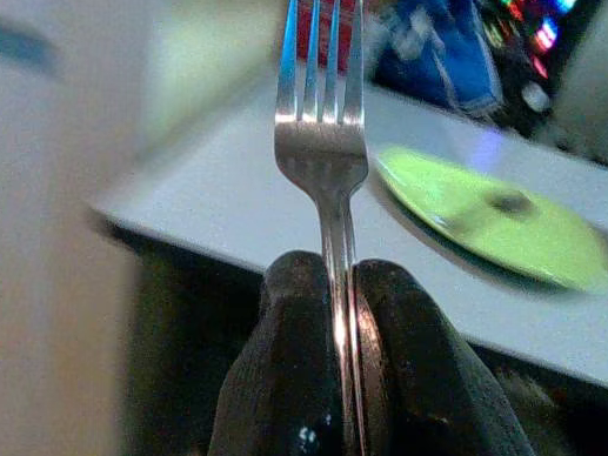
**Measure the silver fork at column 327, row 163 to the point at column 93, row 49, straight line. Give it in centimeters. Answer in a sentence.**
Going straight from the silver fork at column 327, row 163 to the point at column 93, row 49 covers 38.9 cm.

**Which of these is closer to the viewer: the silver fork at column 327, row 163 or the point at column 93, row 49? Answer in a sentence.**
For the silver fork at column 327, row 163 versus the point at column 93, row 49, closer to the camera is the silver fork at column 327, row 163.

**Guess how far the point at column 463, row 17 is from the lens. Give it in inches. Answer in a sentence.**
The depth of the point at column 463, row 17 is 40.8 in.

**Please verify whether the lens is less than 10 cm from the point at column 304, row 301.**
yes

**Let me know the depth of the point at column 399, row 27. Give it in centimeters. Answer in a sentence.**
The z-distance from the camera to the point at column 399, row 27 is 101.9 cm.

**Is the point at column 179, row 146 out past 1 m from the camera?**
no

